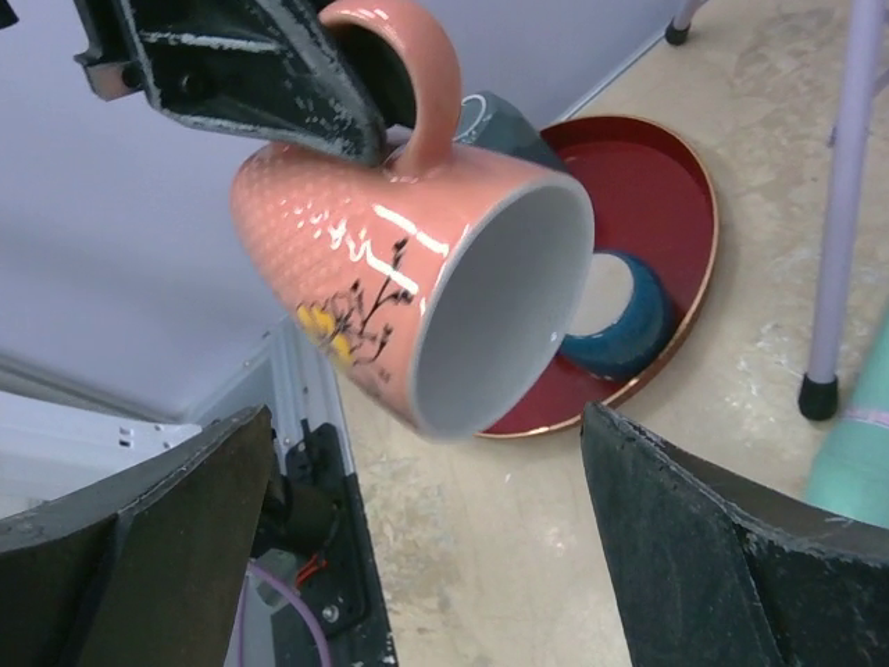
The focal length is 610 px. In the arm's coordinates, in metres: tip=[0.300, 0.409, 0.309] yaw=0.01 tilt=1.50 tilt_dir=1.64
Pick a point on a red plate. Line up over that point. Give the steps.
Red plate: pixel (635, 166)
Spot straight below the gripper: (740, 643)
Gap right in the image ≈ 0.035 m, after correcting for the viewing angle (in raw pixels, the point is left of the landing spot)
Gap up in the image ≈ 0.358 m
Image right, in the arm's axes = (cos(yaw), sin(yaw)) = (cos(0.01), sin(0.01)) = (1.000, 0.010)
Image up, in the arm's axes = (-sin(yaw), cos(yaw)) = (-0.010, 1.000)
Move = gap right × image right + gap up × image up = 0.035 × (1.000, 0.010) + 0.358 × (-0.010, 1.000) = (0.031, 0.358) m
Goal = tip + move = (0.300, 0.409) + (0.031, 0.358) = (0.331, 0.767) m
Distance to move = √(0.031² + 0.358²) = 0.359 m
Lined up before moving (within 0.02 m)? 0.359 ≥ 0.02, so no
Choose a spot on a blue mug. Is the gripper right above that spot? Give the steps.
Blue mug: pixel (622, 325)
Spot straight below the gripper: (740, 643)
Gap right in the image ≈ 0.001 m
Gap up in the image ≈ 0.173 m
Image right, in the arm's axes = (cos(yaw), sin(yaw)) = (cos(0.01), sin(0.01)) = (1.000, 0.010)
Image up, in the arm's axes = (-sin(yaw), cos(yaw)) = (-0.010, 1.000)
Move = gap right × image right + gap up × image up = 0.001 × (1.000, 0.010) + 0.173 × (-0.010, 1.000) = (-0.001, 0.173) m
Goal = tip + move = (0.300, 0.409) + (-0.001, 0.173) = (0.299, 0.582) m
Distance to move = √((-0.001)² + 0.173²) = 0.173 m
Lined up (within 0.02 m)? 0.173 ≥ 0.02, so no
